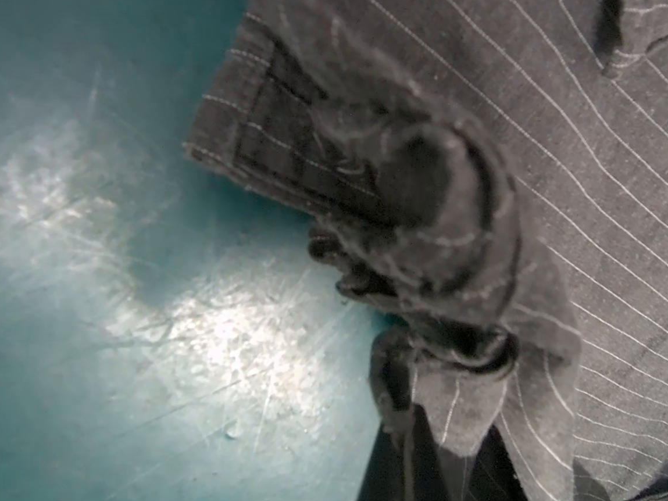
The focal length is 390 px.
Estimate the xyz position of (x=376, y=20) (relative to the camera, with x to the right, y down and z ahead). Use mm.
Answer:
(11, -55, 95)

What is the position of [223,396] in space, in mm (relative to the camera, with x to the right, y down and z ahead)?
(-32, 40, 130)

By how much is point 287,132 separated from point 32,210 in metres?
0.056

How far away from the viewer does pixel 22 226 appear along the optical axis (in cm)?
9.8

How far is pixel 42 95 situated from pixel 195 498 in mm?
119

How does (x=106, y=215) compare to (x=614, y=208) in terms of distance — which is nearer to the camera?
(x=106, y=215)

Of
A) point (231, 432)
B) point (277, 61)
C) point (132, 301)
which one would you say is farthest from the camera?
point (231, 432)

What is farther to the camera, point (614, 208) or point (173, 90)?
point (614, 208)

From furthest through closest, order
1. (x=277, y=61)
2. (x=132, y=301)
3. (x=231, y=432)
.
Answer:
1. (x=231, y=432)
2. (x=132, y=301)
3. (x=277, y=61)

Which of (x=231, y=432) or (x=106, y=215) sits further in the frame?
(x=231, y=432)

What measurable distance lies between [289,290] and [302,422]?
0.161 ft

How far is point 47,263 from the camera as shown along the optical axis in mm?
102

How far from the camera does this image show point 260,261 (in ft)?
0.376

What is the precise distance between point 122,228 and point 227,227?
0.075 ft

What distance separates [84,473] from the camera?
12.8 centimetres

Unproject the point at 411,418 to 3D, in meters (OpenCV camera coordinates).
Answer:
(0.019, 0.036, 0.093)

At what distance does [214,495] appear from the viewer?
14.5cm

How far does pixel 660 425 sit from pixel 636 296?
0.335ft

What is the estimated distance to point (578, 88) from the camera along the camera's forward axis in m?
0.114

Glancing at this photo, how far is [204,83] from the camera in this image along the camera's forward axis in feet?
0.308

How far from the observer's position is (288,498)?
0.510 ft

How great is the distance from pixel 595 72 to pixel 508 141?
3.9 cm

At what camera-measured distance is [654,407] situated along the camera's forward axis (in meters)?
0.196
